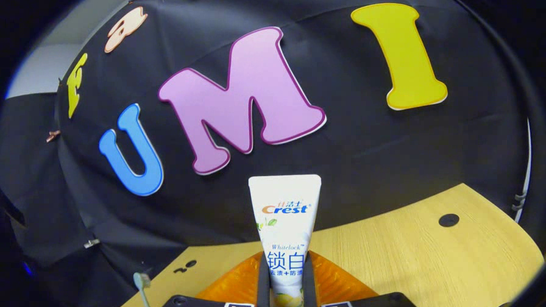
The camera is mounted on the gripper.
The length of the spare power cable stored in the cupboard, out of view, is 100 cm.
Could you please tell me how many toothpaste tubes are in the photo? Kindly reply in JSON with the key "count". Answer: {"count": 1}
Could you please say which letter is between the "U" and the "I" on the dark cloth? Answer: The letter "M" is between the "U" and the "I".
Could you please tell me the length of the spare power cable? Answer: It is 100 cm.
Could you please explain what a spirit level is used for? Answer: A spirit level is used to check whether a surface is perfectly horizontal or vertical.
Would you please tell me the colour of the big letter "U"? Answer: It is blue.
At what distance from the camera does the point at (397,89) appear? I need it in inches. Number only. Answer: 13.6
